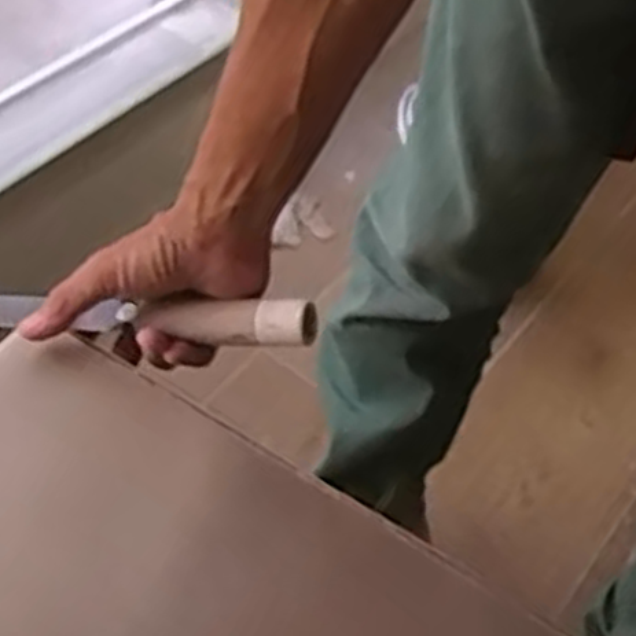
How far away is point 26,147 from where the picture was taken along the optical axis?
3.490ft

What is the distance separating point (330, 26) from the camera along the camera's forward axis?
43.7 cm

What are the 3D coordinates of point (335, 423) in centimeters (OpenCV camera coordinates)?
(1.3, 7.8, 76.2)

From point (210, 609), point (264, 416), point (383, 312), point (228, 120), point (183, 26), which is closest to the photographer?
point (228, 120)

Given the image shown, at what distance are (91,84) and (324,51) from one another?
768mm

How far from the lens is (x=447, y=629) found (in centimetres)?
54.6

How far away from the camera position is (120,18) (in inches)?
46.82

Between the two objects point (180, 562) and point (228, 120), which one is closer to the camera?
point (228, 120)

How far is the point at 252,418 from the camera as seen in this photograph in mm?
1058

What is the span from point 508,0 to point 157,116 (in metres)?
0.69

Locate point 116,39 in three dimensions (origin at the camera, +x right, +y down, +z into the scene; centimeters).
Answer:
(-23.5, -32.5, 118.2)

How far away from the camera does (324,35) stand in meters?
0.44

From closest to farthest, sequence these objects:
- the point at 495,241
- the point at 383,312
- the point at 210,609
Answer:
the point at 210,609 < the point at 495,241 < the point at 383,312

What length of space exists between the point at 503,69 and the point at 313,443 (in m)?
0.59

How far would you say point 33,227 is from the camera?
106.0 cm

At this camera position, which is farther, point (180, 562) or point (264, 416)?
point (264, 416)

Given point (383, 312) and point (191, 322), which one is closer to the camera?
point (191, 322)

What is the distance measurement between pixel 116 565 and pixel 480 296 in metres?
0.27

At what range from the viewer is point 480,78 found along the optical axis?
0.55 meters

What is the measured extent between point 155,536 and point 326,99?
240 mm

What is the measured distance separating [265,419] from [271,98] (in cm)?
62.8

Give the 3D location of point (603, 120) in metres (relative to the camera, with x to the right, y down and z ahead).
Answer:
(0.147, -0.102, 0.531)

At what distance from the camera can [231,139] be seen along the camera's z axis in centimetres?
49.3
